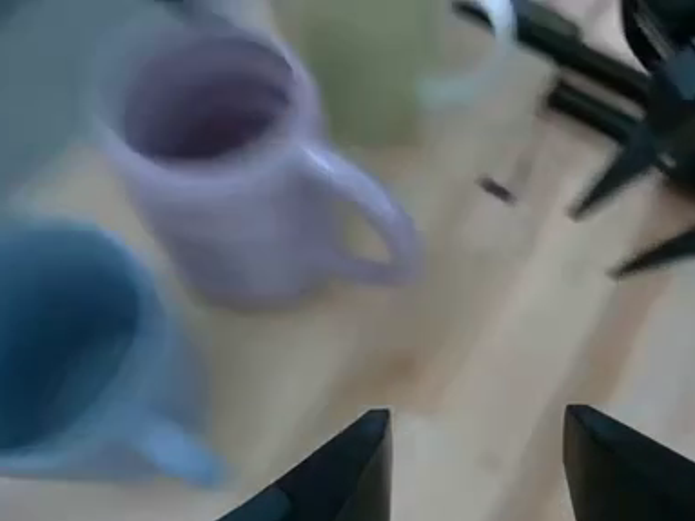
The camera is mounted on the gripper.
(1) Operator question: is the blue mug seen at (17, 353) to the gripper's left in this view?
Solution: Yes
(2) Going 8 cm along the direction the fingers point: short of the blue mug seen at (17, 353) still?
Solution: Yes
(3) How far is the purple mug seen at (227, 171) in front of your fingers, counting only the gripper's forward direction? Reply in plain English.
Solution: Depth-wise, along the approach, the purple mug seen at (227, 171) lies in front of the fingers by 11.0 cm.
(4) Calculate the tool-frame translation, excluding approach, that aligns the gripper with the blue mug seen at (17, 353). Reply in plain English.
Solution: Aligning the claw with the blue mug seen at (17, 353) in the gripper's frame takes 22.8 cm left and 6.2 cm down.
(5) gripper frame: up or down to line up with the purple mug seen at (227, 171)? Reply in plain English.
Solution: For pointing at the purple mug seen at (227, 171), the required vertical shift in the tool frame is up.
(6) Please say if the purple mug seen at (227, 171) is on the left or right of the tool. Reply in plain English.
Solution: In this image, the purple mug seen at (227, 171) sits on the gripper's left.
